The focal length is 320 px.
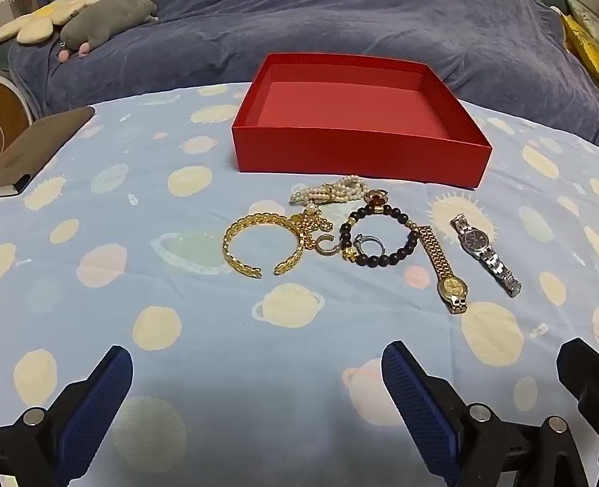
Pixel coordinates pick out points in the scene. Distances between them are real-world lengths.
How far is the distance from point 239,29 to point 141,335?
902mm

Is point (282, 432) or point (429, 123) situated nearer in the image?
point (282, 432)

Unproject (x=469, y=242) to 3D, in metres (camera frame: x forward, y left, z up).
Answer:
(0.235, -0.140, 0.002)

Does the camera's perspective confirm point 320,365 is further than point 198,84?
No

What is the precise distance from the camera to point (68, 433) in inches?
2.03

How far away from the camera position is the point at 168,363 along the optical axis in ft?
0.562

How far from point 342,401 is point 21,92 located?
1.320m

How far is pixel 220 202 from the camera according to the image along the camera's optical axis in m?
0.266

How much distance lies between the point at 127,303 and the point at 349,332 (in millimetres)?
153

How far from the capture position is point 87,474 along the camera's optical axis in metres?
0.117

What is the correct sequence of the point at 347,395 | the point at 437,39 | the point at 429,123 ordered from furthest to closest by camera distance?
the point at 437,39, the point at 429,123, the point at 347,395

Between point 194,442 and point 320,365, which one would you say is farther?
point 320,365

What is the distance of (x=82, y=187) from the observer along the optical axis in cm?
28.9

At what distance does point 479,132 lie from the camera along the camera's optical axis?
26.8 centimetres

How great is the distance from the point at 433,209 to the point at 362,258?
0.095m

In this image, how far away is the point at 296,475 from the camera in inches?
5.21

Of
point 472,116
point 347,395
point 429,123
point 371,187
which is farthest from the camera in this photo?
point 472,116

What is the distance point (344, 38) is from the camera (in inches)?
29.05

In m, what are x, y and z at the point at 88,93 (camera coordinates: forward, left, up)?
(0.802, 0.678, 0.517)

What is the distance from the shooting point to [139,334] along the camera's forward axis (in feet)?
0.600

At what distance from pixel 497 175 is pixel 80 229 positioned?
43.3 centimetres

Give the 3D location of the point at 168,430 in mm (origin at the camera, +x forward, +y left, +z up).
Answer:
(144, 71, -104)

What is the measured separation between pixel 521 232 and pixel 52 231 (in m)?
0.452
